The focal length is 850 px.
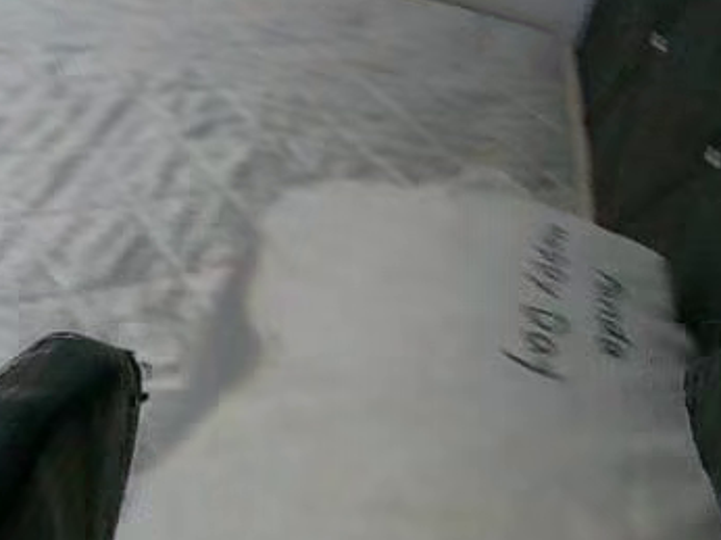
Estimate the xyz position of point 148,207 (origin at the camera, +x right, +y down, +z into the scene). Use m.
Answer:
(-0.186, -0.054, 0.748)

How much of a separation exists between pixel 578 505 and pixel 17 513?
1.047 feet

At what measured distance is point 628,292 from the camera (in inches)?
20.09

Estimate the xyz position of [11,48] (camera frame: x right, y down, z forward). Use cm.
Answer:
(-37.1, -23.3, 90.8)

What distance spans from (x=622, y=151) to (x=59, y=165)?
0.549 metres

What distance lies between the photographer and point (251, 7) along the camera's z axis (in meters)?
1.139

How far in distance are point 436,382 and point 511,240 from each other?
14.8 centimetres

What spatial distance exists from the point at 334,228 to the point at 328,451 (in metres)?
0.214

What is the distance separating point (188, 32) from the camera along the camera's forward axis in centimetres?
103.9

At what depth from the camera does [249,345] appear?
459mm

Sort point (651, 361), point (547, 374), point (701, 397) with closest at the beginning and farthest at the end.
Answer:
point (701, 397) → point (547, 374) → point (651, 361)

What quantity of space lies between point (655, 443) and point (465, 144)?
616mm

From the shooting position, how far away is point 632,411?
412 mm

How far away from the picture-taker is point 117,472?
3.71 inches

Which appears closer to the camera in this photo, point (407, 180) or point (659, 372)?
point (659, 372)

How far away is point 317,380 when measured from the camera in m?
0.411

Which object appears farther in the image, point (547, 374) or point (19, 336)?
point (19, 336)

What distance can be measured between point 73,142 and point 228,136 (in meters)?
0.153

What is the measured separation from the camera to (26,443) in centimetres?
6.9

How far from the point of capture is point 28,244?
2.200ft

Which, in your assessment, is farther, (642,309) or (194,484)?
(642,309)

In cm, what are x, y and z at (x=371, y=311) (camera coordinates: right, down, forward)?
(0.6, 2.3, 44.9)

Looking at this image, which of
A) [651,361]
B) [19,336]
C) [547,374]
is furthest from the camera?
[19,336]
